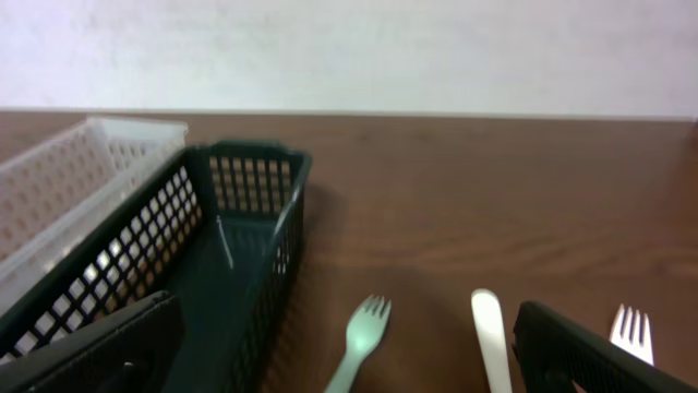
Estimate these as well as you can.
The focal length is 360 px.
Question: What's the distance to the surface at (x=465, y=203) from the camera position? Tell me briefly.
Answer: Approximately 0.401 metres.

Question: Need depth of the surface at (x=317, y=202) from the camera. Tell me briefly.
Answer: Looks like 0.403 metres.

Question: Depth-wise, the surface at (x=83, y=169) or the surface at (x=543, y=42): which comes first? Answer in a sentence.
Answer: The surface at (x=83, y=169) is nearer the lens.

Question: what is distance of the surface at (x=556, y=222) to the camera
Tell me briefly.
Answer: Estimated at 0.373 metres.

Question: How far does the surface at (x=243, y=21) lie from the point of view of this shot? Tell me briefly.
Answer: Approximately 0.512 metres.

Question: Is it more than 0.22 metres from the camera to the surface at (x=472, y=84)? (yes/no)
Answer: yes

